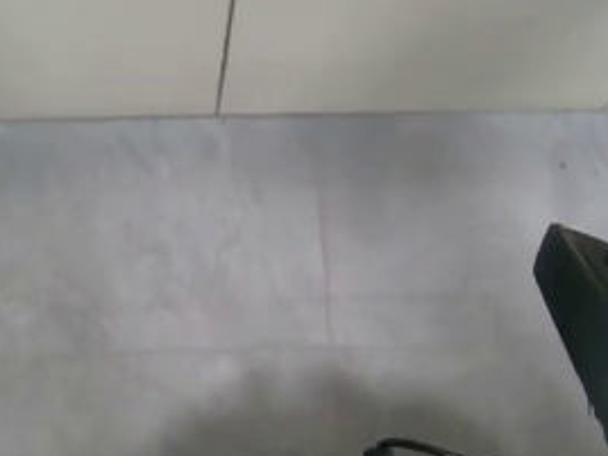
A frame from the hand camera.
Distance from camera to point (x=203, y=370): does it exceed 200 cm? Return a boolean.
False
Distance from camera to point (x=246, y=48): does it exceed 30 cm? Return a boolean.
True
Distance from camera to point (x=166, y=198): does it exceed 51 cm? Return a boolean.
True
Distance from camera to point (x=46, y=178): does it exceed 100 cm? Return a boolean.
False
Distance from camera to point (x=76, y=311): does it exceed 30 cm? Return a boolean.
True
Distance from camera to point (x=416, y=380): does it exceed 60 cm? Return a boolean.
True
